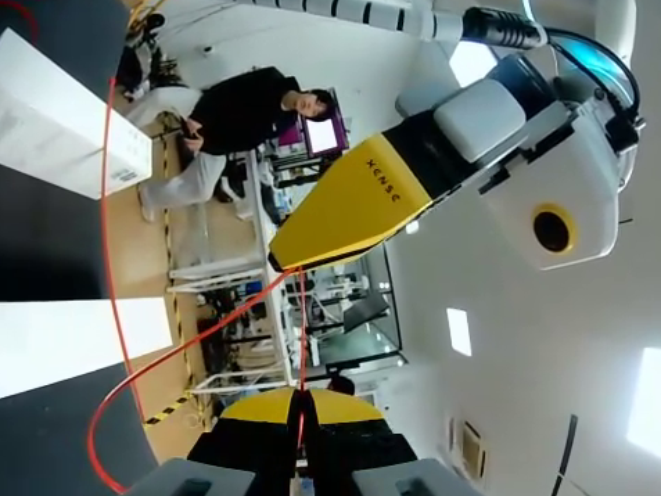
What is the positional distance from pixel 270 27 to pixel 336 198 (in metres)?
2.890

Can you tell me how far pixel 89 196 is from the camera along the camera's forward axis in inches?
11.95

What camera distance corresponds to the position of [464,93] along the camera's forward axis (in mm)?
79

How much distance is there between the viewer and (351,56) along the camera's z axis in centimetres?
275.8

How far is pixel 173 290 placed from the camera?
1743 mm

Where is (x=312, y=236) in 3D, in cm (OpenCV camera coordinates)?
(-0.5, -0.3, 8.5)

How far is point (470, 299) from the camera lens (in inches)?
120.11

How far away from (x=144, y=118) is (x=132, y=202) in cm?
59.4

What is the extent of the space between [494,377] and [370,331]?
11.413ft

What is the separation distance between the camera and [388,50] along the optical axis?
2.733 m

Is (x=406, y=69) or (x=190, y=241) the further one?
(x=406, y=69)

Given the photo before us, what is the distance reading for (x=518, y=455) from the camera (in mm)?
1819

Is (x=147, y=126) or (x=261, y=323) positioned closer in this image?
(x=147, y=126)

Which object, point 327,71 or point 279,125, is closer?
point 279,125

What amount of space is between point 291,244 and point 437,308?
14.455 feet

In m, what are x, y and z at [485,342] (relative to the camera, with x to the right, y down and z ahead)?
(1.698, 0.987, 2.721)

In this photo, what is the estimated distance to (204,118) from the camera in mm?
1358

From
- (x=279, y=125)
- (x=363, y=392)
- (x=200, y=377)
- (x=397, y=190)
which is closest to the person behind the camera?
(x=397, y=190)

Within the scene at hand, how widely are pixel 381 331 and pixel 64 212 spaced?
19.808 feet

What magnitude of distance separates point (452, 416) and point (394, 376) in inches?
47.59

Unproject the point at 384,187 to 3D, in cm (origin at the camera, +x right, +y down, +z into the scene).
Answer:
(1.5, -1.7, 8.1)

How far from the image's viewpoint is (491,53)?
160.4cm

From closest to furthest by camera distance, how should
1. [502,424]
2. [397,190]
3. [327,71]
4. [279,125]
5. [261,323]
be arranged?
1. [397,190]
2. [279,125]
3. [502,424]
4. [327,71]
5. [261,323]
